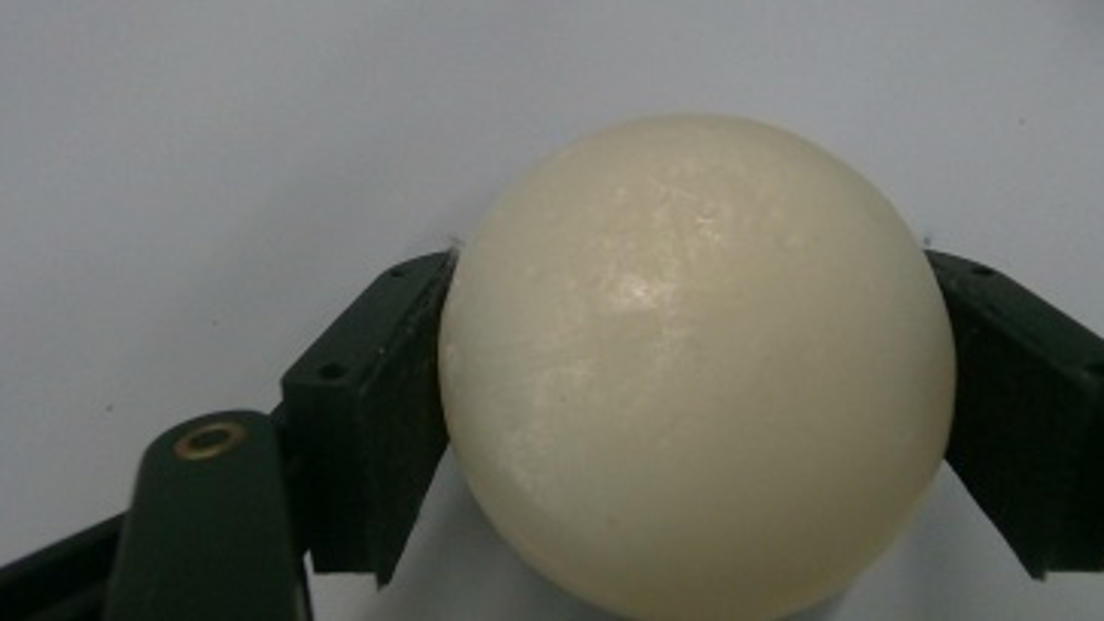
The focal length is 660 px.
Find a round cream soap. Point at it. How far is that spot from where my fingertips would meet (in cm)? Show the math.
Where the fingertips would meet: at (670, 299), depth ~ 11.4 cm
Round cream soap: at (697, 351), depth ~ 7.0 cm
Forward = object depth - fingertip depth = 7.0 - 11.4 = -4.4 cm
Right of the fingertips ~ -0.1 cm
Down from the fingertips ~ 0.3 cm
Distance = sqrt(forward**2 + right**2 + down**2) = sqrt((-4.4)**2 + (-0.1)**2 + 0.3**2) = 4.4 cm
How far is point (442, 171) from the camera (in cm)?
12.7
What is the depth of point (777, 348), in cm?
7.0
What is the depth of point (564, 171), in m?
0.08
